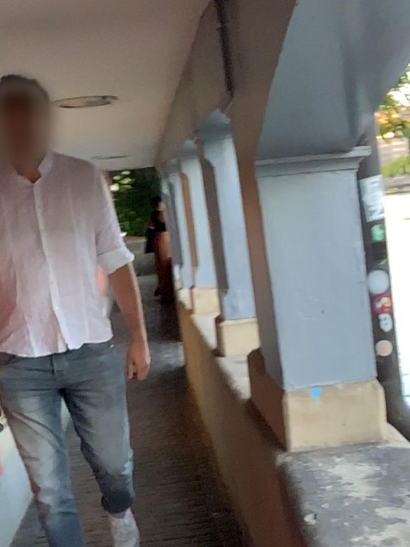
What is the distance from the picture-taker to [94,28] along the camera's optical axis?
3.34 m

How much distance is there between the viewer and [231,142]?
107 inches

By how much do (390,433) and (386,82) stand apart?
123cm

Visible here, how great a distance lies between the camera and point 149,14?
3.18 meters

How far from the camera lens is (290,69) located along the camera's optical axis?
202cm

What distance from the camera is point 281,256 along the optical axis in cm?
292

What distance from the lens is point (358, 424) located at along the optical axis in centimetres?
288

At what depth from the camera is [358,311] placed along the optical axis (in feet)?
9.58

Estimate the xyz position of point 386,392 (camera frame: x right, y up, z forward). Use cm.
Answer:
(57, -38, 304)

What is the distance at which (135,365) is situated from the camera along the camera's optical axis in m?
3.62

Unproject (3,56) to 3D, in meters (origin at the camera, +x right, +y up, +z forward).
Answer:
(-0.74, 0.80, 3.64)

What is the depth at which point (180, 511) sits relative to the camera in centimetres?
456

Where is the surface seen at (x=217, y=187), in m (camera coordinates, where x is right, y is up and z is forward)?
(0.06, 0.40, 4.55)
